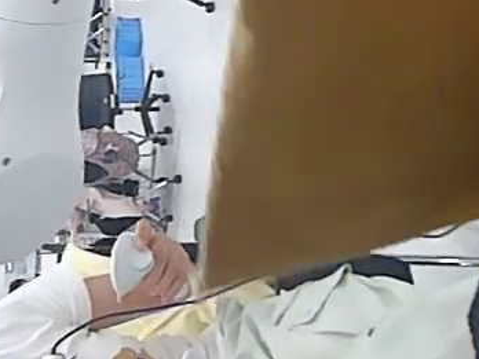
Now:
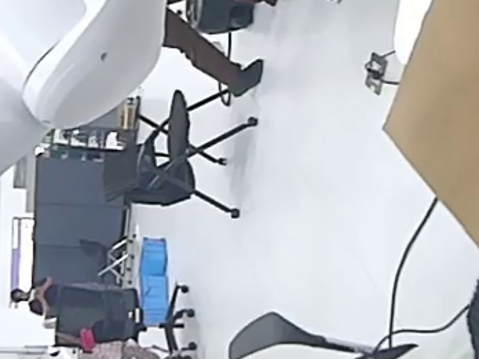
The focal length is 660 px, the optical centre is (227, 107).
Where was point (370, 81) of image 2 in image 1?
out of view
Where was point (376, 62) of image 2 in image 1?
out of view
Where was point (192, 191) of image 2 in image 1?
out of view
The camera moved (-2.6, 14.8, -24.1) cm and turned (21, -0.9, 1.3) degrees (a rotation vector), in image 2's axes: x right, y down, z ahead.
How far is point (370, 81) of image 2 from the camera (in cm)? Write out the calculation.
Match in image 1: out of view, so can't triangulate
Depth by eye ≈ 216.2 cm
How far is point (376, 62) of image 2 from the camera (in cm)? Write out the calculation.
Match in image 1: out of view, so can't triangulate
Depth by eye ≈ 214.6 cm
